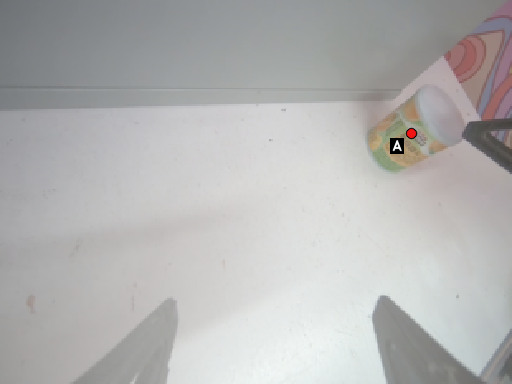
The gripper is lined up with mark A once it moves 168 mm right and 27 mm up.
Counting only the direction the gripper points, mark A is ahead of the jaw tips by 196 mm.
